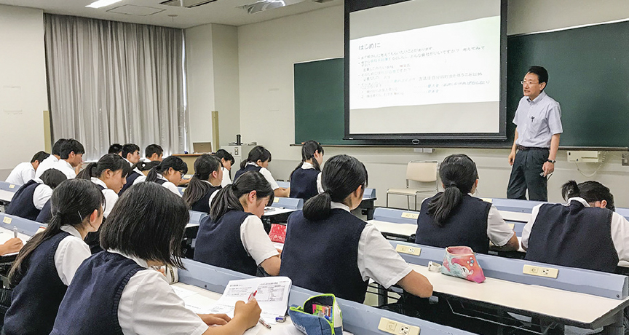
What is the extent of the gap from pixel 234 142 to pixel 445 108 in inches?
170

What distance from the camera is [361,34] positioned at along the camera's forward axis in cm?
705

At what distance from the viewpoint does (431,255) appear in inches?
94.3

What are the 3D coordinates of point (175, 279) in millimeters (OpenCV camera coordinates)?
(-604, 484, 2244)

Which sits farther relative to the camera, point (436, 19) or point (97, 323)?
point (436, 19)

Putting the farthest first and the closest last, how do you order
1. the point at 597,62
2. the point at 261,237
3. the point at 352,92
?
the point at 352,92 → the point at 597,62 → the point at 261,237

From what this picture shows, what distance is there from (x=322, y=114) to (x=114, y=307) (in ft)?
22.1

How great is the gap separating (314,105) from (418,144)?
6.69 ft

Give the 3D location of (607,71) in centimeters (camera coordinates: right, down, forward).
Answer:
(287, -94, 512)

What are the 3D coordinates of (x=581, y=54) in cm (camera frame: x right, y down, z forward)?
(271, -115, 531)

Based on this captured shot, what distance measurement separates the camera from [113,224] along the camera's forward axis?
4.70 ft

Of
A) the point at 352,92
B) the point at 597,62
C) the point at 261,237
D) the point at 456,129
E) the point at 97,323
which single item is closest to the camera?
the point at 97,323

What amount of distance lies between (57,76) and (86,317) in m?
7.64

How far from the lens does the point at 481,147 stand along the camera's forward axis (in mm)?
6047

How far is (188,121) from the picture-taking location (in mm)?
9507

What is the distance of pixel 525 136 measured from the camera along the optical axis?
4.90 metres

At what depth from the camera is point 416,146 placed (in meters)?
6.67

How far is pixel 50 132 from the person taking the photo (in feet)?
25.8

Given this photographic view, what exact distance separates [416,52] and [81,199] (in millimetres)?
5259

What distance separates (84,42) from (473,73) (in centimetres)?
603

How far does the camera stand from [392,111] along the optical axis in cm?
683

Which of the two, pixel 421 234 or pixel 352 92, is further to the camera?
pixel 352 92

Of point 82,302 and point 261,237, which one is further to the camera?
point 261,237
